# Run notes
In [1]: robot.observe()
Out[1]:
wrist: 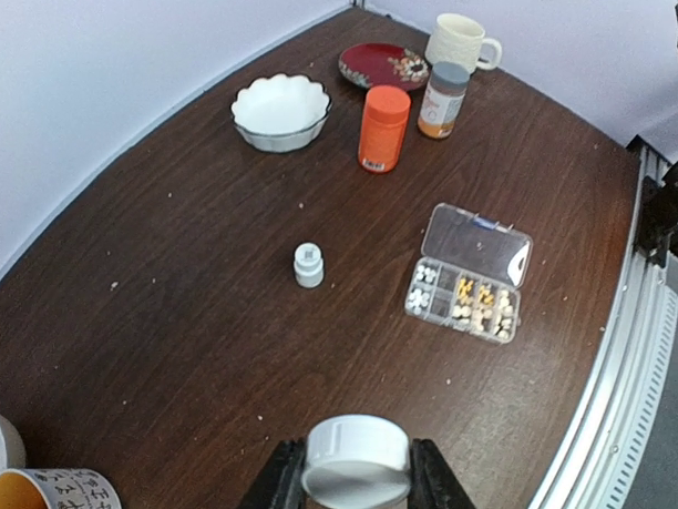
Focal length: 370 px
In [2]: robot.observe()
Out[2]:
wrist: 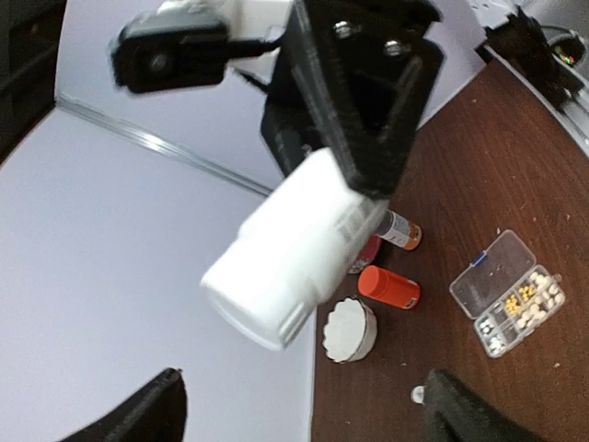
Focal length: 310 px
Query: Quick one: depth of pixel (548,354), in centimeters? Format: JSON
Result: {"answer_cm": 27.9}
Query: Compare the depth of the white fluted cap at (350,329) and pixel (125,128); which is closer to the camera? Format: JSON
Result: {"answer": "white fluted cap at (350,329)"}
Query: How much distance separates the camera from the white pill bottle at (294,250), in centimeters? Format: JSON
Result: {"answer_cm": 7.8}
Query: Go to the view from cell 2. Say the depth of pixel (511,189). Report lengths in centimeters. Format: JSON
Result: {"answer_cm": 41.8}
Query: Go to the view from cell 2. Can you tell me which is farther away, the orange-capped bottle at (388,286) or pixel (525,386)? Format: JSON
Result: {"answer": "orange-capped bottle at (388,286)"}
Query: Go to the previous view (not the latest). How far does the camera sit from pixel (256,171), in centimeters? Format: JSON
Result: {"answer_cm": 48.1}
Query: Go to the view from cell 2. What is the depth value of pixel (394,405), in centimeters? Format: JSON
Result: {"answer_cm": 46.0}
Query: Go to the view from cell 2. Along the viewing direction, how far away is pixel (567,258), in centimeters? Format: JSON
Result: {"answer_cm": 30.0}
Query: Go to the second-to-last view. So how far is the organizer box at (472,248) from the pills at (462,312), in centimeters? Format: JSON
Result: {"answer_cm": 7.6}
